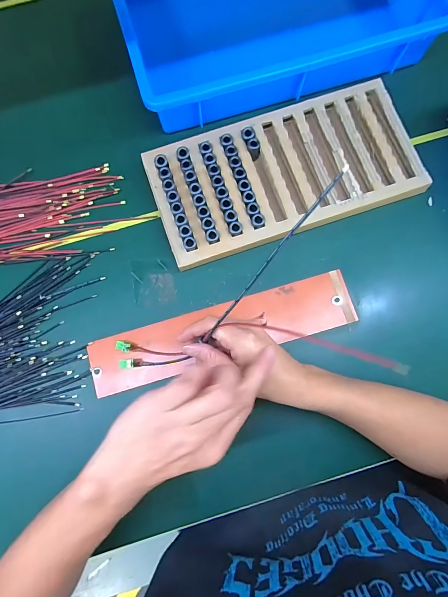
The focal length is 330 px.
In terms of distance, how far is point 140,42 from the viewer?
49.7 centimetres

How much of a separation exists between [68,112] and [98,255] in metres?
0.275

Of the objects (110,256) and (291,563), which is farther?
(110,256)

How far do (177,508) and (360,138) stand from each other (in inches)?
20.83

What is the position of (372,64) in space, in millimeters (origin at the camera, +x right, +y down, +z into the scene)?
(209, -330, 460)

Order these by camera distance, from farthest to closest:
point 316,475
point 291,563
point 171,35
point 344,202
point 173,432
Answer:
1. point 171,35
2. point 344,202
3. point 316,475
4. point 291,563
5. point 173,432

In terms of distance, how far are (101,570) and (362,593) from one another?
1.083 metres

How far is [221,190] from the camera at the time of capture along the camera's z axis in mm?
435

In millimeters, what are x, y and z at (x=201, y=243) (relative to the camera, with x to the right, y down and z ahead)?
(-29, -72, 430)

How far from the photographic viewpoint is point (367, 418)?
13.57 inches

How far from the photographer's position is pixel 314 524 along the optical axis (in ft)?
1.070

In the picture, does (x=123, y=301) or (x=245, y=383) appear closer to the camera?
(x=245, y=383)

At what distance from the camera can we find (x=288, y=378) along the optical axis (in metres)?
0.353

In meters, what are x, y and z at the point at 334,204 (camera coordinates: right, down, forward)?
(0.148, -0.125, 0.436)

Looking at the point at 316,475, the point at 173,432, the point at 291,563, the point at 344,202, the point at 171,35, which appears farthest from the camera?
the point at 171,35

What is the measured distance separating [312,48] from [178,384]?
521 millimetres

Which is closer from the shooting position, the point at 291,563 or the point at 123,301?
the point at 291,563

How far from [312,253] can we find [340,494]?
28.9cm

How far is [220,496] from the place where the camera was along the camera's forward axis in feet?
1.295

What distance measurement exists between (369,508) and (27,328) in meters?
0.446

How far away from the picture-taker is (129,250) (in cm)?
45.4

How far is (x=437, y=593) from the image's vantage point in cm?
21.8

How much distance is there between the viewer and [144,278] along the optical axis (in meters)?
0.448
